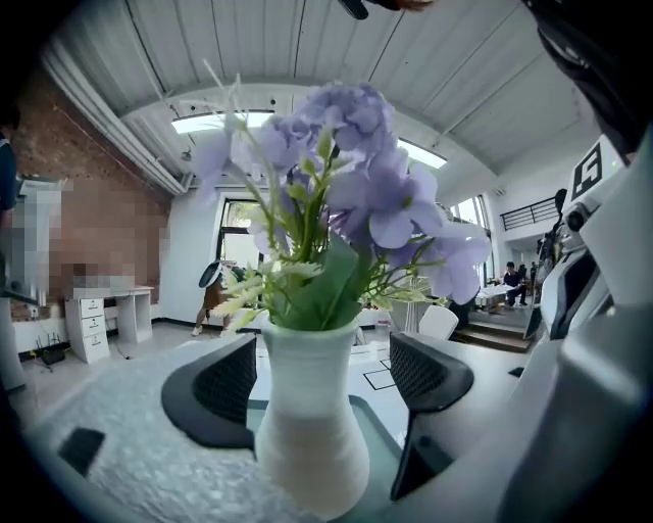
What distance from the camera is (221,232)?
2.731 metres

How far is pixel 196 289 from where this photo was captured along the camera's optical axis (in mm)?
2223

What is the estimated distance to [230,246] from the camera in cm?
277.1

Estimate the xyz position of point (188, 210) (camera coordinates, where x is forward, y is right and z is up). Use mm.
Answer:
(2319, -2691, 950)

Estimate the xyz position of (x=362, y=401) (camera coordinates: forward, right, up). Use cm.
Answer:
(21.3, 6.4, -25.4)

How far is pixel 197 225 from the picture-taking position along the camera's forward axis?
2350 millimetres

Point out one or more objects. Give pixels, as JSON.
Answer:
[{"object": "white vase", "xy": [311, 410]}]

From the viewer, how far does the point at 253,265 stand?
2.832 meters

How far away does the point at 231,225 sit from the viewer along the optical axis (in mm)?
2812

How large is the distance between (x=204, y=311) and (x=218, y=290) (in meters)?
0.511

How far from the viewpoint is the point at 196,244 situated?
231.4 cm

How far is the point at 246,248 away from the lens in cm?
284.0
